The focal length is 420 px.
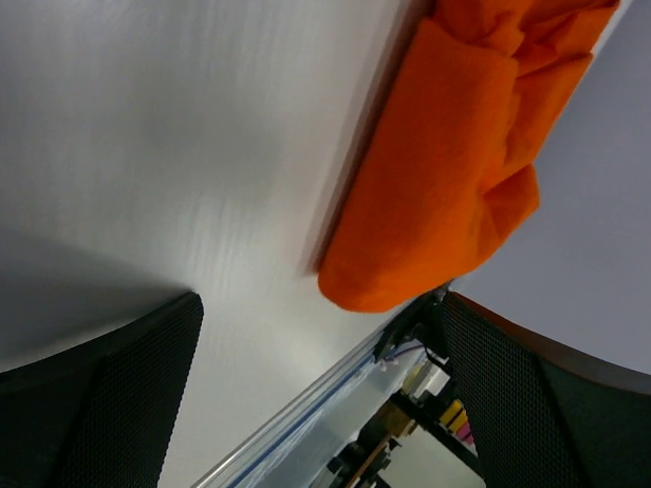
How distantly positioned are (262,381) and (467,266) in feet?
0.463

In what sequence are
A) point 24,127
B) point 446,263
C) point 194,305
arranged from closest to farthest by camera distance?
point 24,127 < point 194,305 < point 446,263

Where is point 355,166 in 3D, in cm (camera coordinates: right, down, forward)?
(1.3, -3.4, 18.2)

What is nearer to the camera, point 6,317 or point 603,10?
point 6,317

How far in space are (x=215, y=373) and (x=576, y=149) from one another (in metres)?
0.694

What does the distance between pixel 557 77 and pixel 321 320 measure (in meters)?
0.199

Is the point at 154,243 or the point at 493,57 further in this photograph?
the point at 493,57

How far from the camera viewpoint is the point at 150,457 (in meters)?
0.105

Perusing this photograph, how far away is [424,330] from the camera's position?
1.750 feet

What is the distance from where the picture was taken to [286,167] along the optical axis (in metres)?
0.143

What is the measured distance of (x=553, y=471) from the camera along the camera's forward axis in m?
0.077

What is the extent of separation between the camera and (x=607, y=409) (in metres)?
0.062

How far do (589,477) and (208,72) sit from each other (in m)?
0.111

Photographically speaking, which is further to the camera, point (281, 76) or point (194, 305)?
point (194, 305)

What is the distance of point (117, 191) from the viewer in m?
0.096

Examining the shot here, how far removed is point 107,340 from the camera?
0.317ft

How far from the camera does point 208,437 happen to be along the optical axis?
23.9cm

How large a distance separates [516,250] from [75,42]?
819 mm

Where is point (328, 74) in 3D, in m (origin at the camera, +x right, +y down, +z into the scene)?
(0.001, -0.053, 0.131)

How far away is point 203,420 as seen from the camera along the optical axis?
21.6 centimetres

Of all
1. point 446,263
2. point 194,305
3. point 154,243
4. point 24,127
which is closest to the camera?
point 24,127

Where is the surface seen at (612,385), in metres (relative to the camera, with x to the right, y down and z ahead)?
(0.047, 0.023, 0.066)

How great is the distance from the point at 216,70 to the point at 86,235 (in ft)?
0.161
